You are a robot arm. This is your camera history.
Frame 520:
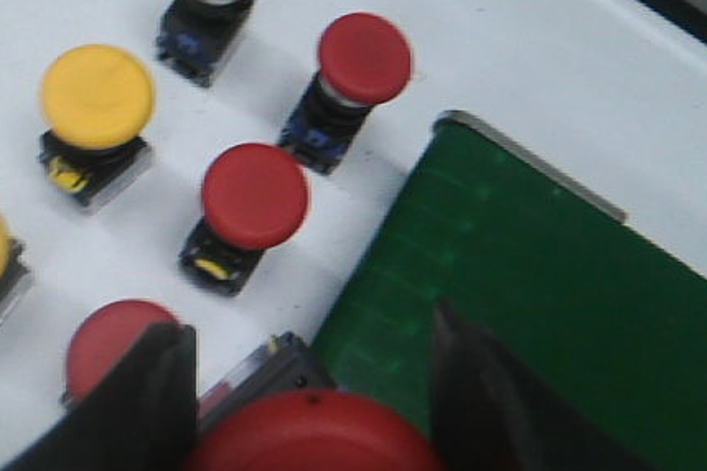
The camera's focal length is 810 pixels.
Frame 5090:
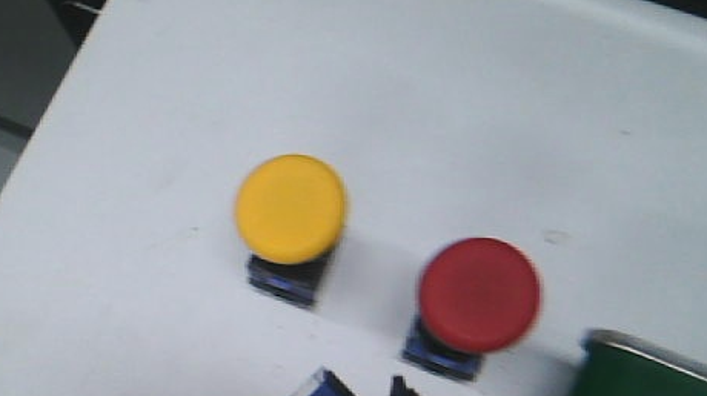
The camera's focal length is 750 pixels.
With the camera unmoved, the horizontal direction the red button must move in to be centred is left.
